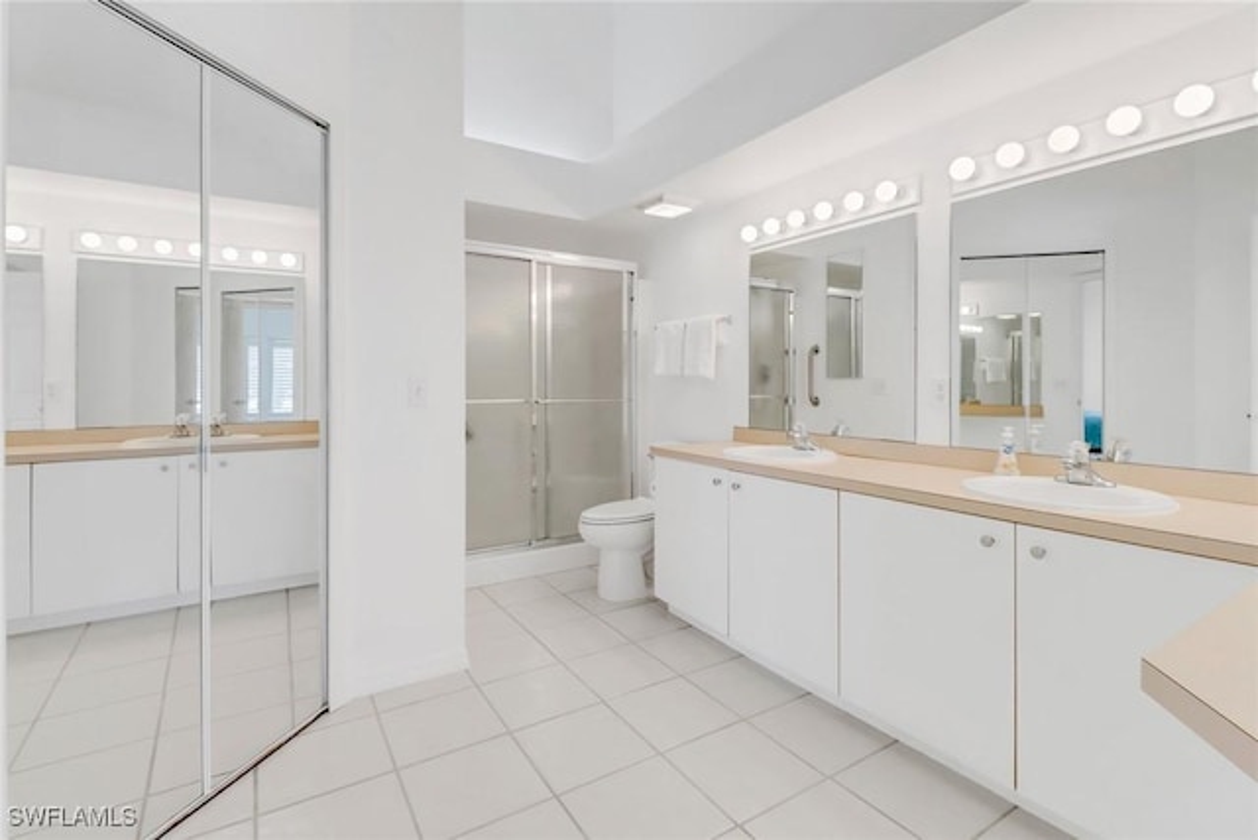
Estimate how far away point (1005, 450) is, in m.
1.954
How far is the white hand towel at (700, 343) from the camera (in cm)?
332.4
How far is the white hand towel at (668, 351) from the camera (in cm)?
354.1
